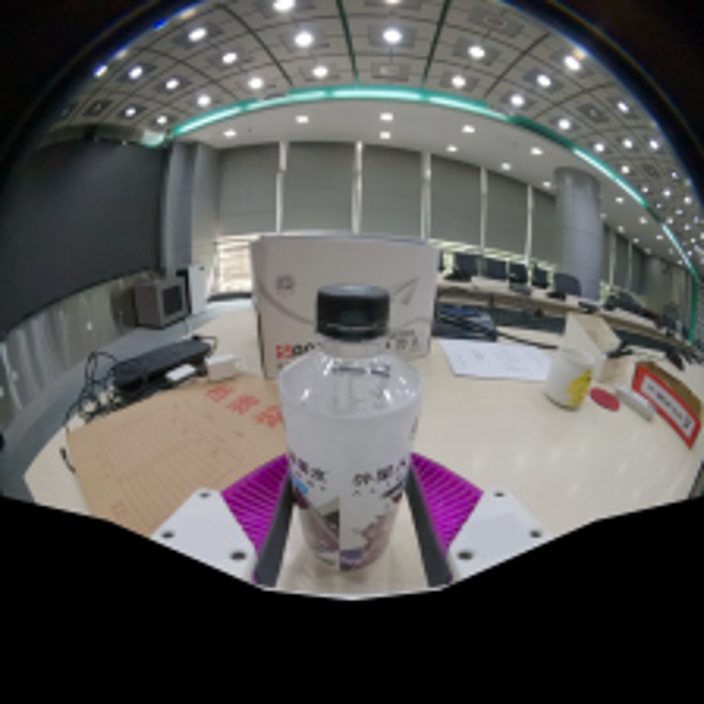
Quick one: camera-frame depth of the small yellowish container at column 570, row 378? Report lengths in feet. about 1.1 feet
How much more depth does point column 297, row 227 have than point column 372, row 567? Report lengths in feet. about 14.9 feet
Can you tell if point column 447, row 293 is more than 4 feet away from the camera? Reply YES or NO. YES
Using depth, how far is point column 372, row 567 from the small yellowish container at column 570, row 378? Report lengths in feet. about 1.3 feet
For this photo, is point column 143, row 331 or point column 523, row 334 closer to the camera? point column 523, row 334
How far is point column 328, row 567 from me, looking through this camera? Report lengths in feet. about 0.5 feet
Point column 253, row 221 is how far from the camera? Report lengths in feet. about 14.8 feet
